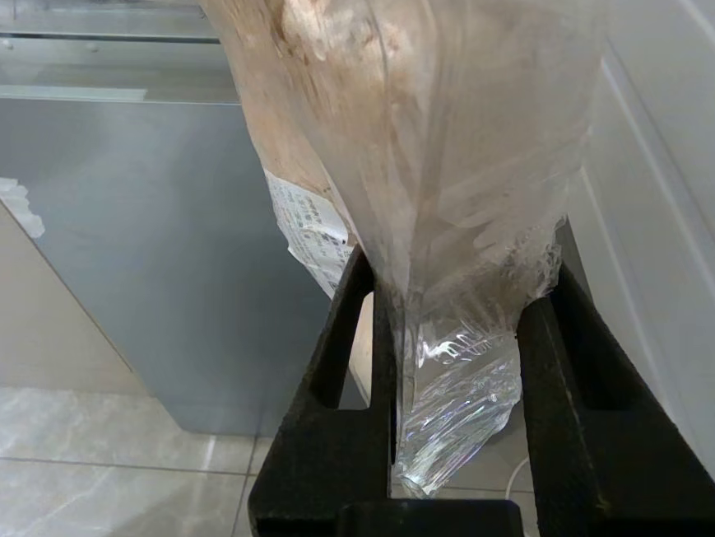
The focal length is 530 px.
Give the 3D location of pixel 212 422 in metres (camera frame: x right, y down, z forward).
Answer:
(-0.281, 0.303, 1.077)

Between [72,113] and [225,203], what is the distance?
0.539 feet

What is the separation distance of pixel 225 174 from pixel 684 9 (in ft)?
1.493

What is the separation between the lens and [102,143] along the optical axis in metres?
0.560

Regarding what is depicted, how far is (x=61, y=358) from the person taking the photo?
109.9cm

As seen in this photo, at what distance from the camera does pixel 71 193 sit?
619 mm

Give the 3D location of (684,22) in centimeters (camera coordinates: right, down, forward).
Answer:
(14.0, -10.5, 21.3)

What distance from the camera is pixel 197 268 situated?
698 mm

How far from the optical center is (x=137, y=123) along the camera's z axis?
538 mm

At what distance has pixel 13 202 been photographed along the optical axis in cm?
63.9

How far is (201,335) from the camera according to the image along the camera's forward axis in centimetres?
82.2

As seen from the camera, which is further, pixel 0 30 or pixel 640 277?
pixel 0 30

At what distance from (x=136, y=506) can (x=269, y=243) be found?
0.692 meters

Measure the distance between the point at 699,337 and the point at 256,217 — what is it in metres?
0.493

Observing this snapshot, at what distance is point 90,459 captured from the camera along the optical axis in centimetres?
110.6

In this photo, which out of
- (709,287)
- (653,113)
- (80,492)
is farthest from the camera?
(80,492)

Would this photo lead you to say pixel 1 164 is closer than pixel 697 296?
No

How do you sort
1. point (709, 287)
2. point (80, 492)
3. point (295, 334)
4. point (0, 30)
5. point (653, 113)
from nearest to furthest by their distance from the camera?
point (709, 287) → point (653, 113) → point (0, 30) → point (295, 334) → point (80, 492)

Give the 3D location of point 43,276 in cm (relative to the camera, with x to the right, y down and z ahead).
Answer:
(-49.4, 1.2, 89.0)

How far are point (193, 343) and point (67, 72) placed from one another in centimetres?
42.4

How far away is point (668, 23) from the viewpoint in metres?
0.226

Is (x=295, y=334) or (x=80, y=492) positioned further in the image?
(x=80, y=492)

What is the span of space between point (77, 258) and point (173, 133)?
0.268m
